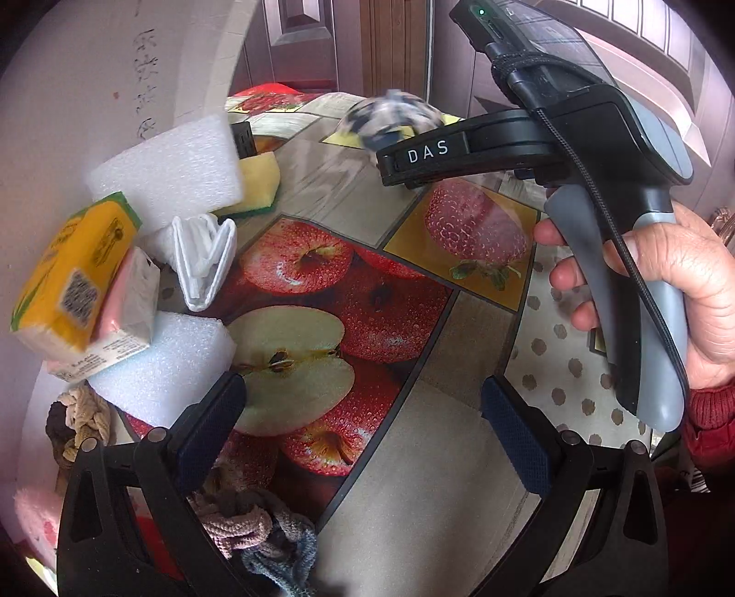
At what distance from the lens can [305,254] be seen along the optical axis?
154 millimetres

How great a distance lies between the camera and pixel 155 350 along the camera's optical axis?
0.316 ft

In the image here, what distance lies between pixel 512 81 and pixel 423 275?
0.10 m

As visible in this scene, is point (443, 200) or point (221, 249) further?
point (443, 200)

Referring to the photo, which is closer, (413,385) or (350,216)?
(413,385)

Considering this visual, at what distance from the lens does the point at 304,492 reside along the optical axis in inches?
3.48

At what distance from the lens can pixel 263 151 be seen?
24.1cm

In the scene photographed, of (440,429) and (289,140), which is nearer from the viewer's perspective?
(440,429)

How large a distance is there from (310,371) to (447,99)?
1.843 ft

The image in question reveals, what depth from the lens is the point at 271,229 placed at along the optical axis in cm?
16.7

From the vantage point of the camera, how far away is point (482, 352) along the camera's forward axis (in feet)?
0.39

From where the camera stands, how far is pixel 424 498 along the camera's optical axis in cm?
8.6

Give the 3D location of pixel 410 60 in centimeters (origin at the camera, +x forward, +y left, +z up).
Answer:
(31.4, -7.2, 37.0)

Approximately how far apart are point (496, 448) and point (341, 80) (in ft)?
2.34

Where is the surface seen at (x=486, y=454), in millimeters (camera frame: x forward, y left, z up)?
(94, -49, -62)

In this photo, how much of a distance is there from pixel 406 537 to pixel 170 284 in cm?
18.2

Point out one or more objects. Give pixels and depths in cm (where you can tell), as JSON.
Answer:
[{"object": "white panel", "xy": [92, 69]}, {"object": "pink pack", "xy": [124, 317], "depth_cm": 8.4}, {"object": "yellow-green sponge", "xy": [260, 186], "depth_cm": 16.6}, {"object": "blurred black-and-white cloth", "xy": [391, 117]}, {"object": "yellow tissue pack", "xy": [74, 276]}]

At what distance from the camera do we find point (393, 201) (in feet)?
0.58
